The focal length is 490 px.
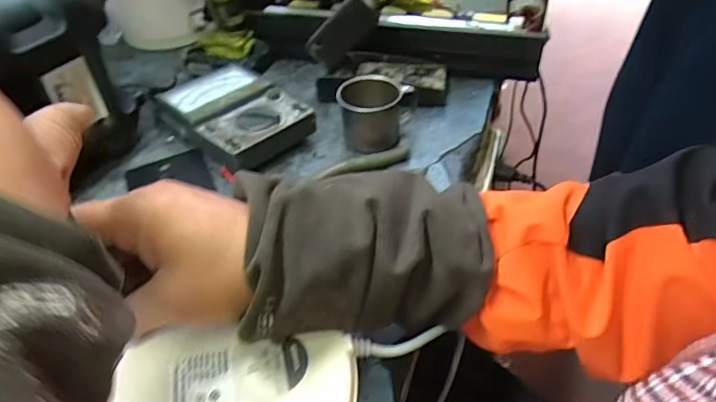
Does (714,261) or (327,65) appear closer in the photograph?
(714,261)

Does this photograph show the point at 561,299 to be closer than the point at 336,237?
No

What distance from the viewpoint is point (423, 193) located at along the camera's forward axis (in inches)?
12.24

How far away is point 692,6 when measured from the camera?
38.57 inches

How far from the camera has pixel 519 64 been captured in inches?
24.26

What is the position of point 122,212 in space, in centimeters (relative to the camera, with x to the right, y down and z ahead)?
(-12.4, 0.6, 25.8)

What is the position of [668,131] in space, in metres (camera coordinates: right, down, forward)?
(0.778, -0.174, 1.226)

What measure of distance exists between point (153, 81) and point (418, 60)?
0.384m

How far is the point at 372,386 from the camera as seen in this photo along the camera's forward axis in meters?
0.355

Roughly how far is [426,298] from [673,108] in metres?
1.176

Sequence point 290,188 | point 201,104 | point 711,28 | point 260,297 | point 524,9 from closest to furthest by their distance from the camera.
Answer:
point 260,297 < point 290,188 < point 201,104 < point 524,9 < point 711,28

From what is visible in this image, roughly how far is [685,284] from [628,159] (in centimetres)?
112.3

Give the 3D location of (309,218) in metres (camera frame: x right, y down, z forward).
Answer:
(-0.027, 0.010, 0.274)

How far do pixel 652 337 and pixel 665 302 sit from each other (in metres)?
0.023

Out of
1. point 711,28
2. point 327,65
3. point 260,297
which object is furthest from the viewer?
point 711,28

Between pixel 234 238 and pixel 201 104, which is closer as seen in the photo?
pixel 234 238

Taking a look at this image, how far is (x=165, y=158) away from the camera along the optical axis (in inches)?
21.99

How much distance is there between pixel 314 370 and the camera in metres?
0.287

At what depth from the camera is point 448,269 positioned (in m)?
0.286

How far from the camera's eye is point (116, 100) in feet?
1.699

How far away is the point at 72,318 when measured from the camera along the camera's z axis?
119 millimetres

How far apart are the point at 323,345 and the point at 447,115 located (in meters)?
0.373

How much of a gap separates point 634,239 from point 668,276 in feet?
0.089
